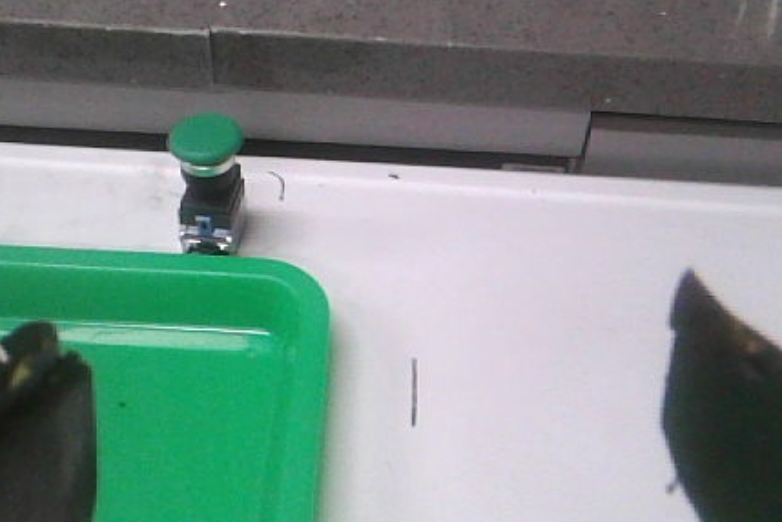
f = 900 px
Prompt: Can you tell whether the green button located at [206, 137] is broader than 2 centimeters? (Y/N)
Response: Y.

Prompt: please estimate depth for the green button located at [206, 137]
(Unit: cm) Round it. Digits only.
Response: 46

